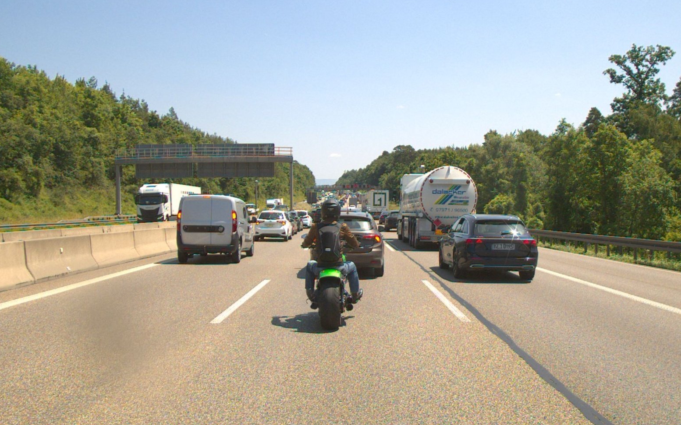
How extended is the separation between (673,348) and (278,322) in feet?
16.4

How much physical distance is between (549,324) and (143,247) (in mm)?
15255

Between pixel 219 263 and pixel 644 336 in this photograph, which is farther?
pixel 219 263

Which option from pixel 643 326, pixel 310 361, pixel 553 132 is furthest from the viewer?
pixel 553 132

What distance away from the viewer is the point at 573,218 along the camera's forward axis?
67.0 m

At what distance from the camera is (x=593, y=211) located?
232 ft

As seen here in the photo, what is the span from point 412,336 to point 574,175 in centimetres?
5729

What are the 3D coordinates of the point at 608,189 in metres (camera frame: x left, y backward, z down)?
(-22.86, -59.44, -1.88)

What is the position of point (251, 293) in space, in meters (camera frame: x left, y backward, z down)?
(1.63, -13.12, 1.42)

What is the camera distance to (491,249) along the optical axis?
1548 centimetres

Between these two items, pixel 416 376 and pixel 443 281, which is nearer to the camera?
pixel 416 376

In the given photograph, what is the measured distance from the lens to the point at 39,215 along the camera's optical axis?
71.8 metres

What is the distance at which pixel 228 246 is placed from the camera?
1976 cm

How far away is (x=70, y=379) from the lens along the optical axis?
648cm

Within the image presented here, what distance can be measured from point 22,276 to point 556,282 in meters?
11.0

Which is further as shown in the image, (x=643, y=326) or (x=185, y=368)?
(x=643, y=326)

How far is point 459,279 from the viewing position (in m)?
16.3

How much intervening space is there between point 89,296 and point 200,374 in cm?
662

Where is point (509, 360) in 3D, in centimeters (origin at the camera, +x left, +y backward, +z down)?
(-176, -733, 147)

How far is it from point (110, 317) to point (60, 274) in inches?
233

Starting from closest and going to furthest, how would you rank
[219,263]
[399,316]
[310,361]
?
[310,361], [399,316], [219,263]

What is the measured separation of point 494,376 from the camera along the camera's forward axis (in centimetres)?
656

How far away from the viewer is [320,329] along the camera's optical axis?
910cm
